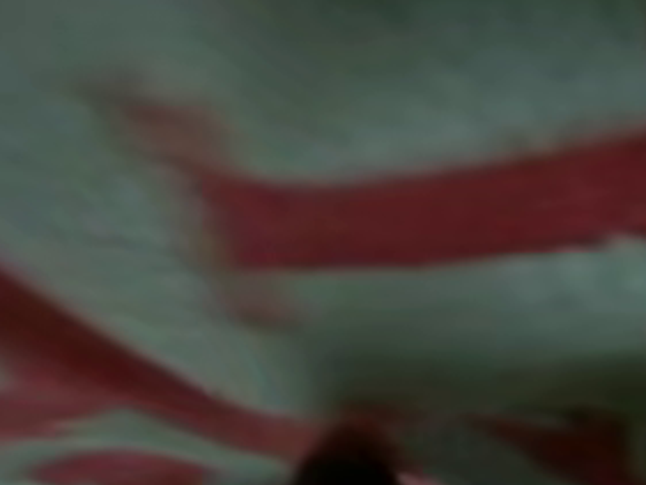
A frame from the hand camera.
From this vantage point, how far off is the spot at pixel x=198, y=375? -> 4.2 in.
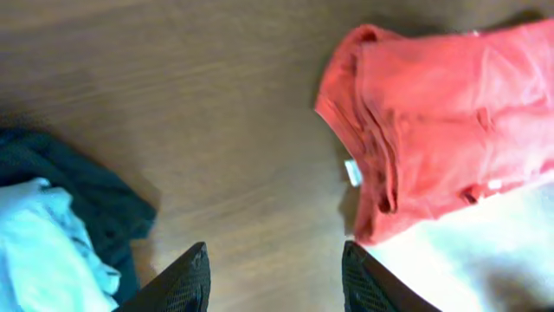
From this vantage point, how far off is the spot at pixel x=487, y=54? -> 14.0 in.
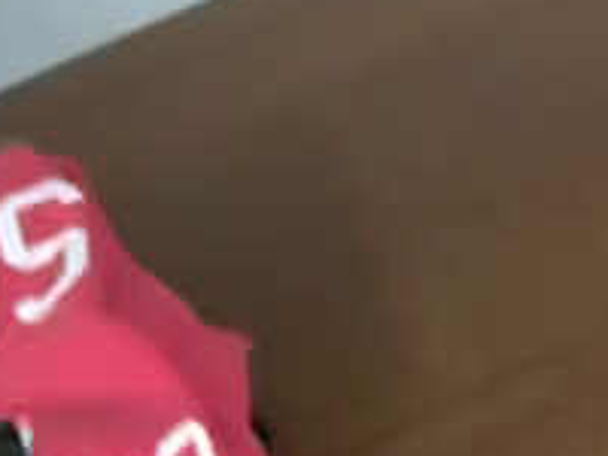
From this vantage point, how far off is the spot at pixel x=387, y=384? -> 15.2 in.
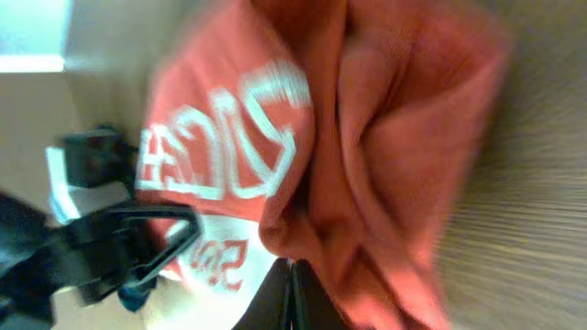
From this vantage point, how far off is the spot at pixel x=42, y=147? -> 31.3 in.
